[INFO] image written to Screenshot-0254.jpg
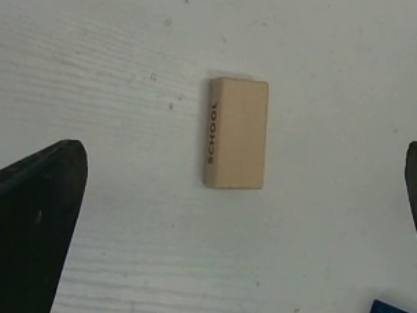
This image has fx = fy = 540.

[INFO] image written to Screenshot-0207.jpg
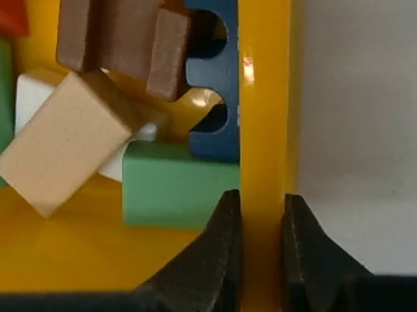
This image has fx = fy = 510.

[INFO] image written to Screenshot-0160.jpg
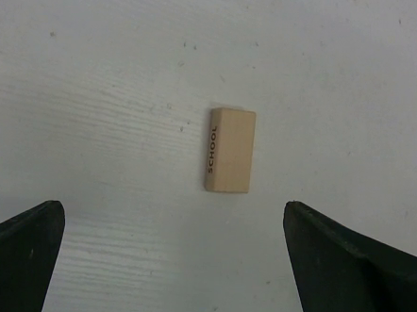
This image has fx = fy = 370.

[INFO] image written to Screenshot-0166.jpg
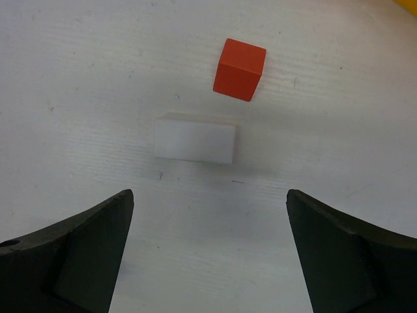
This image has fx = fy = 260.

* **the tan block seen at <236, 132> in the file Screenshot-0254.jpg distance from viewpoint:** 11.4 inches.
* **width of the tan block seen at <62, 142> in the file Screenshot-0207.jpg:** 1.2 inches.
